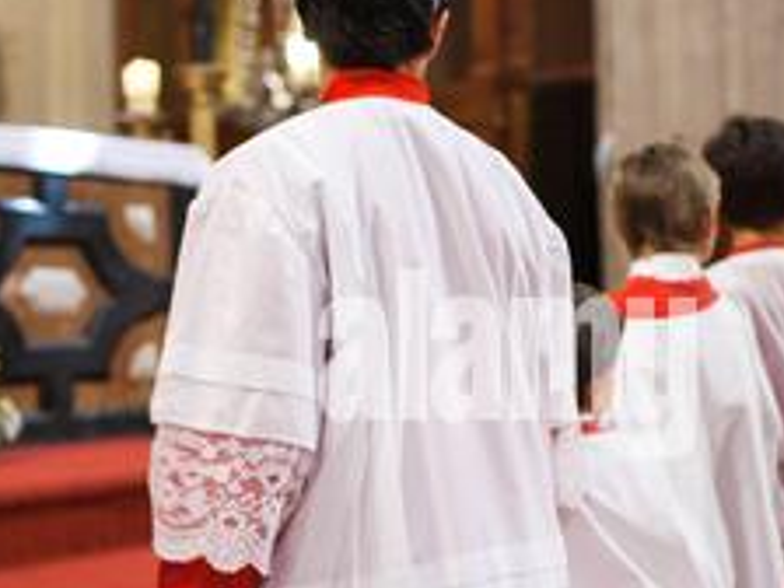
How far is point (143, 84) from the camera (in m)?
6.270
